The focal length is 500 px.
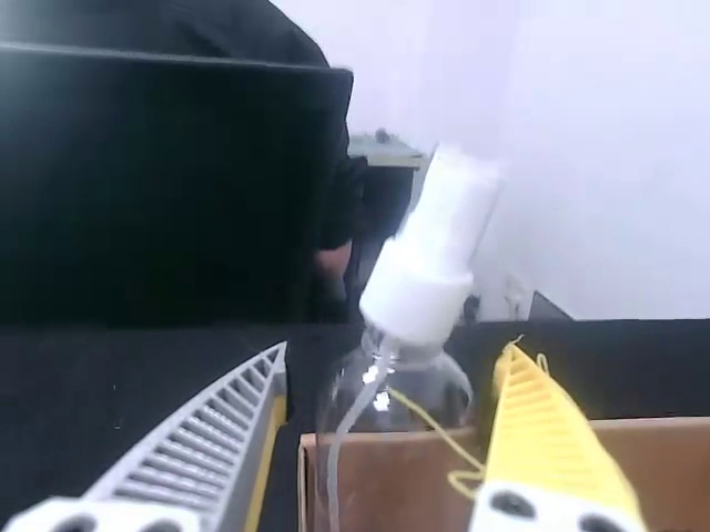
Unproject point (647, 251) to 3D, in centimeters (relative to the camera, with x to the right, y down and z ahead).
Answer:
(55.2, -1.4, 91.5)

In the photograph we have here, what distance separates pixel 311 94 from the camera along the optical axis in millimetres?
499

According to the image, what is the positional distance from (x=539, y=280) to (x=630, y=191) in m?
0.364

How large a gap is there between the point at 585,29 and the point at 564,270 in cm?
52.3

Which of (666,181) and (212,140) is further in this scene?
(666,181)

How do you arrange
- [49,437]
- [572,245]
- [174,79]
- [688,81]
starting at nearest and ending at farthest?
[49,437] < [174,79] < [688,81] < [572,245]

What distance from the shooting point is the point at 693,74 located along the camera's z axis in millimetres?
804

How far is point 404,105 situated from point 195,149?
1412 mm

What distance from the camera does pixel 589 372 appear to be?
370 millimetres

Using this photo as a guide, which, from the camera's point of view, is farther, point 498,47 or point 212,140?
point 498,47

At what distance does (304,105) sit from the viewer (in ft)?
1.644

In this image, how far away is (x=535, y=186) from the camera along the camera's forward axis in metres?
1.277

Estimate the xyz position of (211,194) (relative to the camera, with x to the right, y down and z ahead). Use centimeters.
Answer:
(-13.1, -6.5, 50.8)

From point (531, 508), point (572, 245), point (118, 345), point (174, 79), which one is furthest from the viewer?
point (572, 245)

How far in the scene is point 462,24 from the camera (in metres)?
1.539

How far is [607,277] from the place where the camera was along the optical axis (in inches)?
40.14

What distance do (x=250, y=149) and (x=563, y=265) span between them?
2.972 feet

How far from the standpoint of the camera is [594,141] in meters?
1.050

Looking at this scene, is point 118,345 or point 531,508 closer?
point 531,508

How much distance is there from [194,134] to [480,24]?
1.261 metres

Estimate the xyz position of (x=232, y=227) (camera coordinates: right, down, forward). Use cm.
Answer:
(-11.4, -3.3, 52.9)

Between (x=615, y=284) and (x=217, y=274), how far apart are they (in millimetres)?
811

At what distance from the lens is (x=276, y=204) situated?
53.5 centimetres
